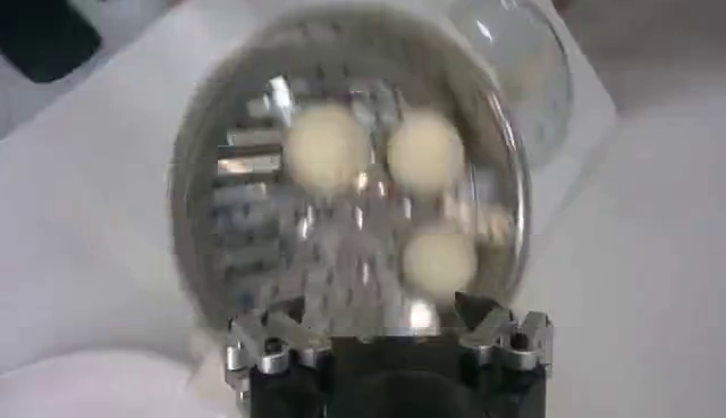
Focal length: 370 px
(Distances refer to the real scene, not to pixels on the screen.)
Question: The point at <323, 119> is how far from the point at <512, 247>? Reply in plain English.
Answer: approx 20.1 centimetres

Question: What's farther from the viewpoint: the point at <323, 119> or the point at <114, 206>? Reply in plain English.
Answer: My answer is the point at <114, 206>.

Question: How far back from the lens is the point at <433, 55>? Reply in plain English.
Answer: Close to 31.3 centimetres.

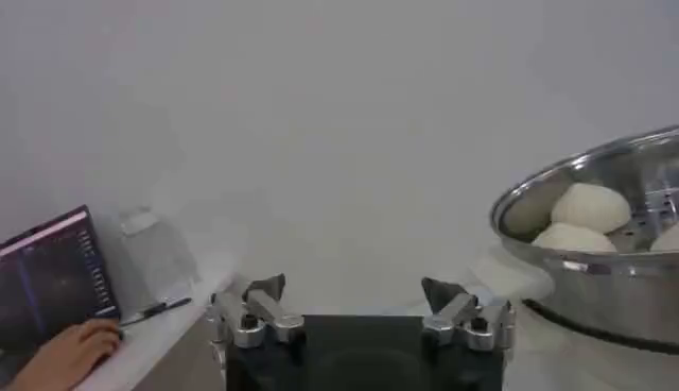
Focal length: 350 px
Question: The point at <363, 168> is how far from the point at <621, 146>? Reply in plain English.
Answer: approx 39.2 centimetres

Question: What's farther from the viewpoint: the point at <271, 44> or the point at <33, 133>? Reply in plain English.
Answer: My answer is the point at <33, 133>.

Question: How far back from the lens is the point at <283, 151>? Reply in plain English.
Answer: Close to 69.8 centimetres.

